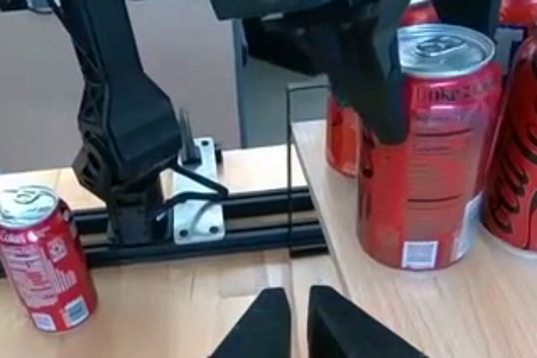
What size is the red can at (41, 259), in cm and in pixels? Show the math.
Physical size ≈ 13.0 cm
Edges: (19, 187), (63, 331)
Size in the image = √((63 - 19)² + (331 - 187)²) = 151 px
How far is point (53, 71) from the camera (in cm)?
174.3
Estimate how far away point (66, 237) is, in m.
0.439
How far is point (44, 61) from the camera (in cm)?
172.4
